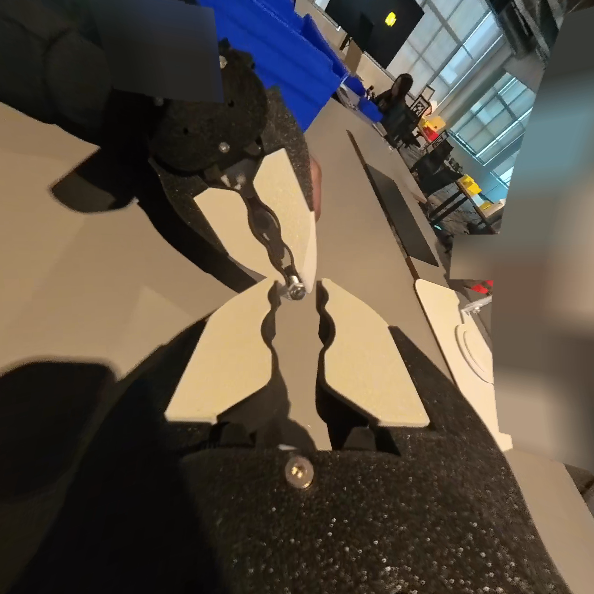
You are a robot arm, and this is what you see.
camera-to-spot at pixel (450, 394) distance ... 6.8 cm
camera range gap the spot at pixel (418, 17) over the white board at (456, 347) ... 356.9 cm
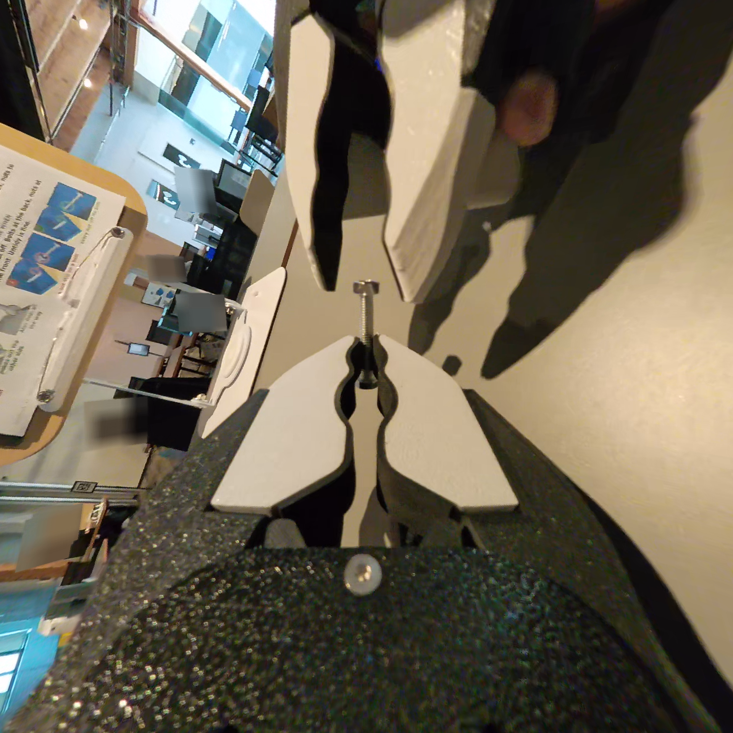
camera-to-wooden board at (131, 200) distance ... 37.0 cm
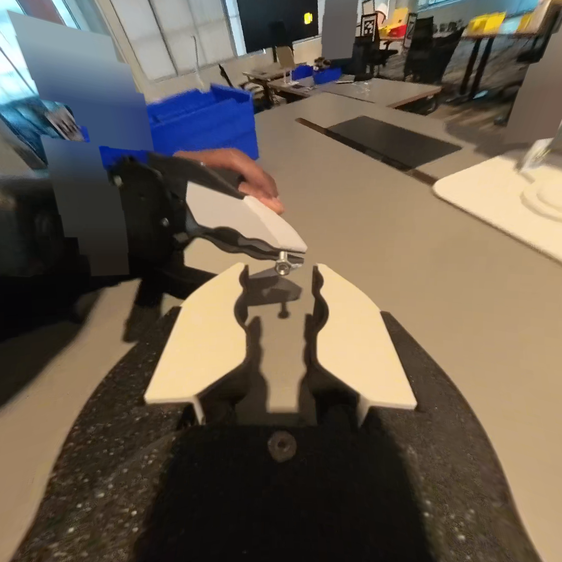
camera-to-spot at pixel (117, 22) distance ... 407.4 cm
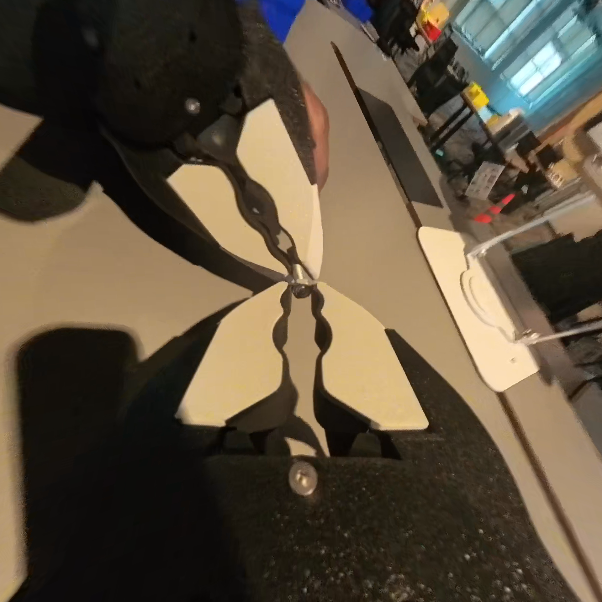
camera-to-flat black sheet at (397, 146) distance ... 43.7 cm
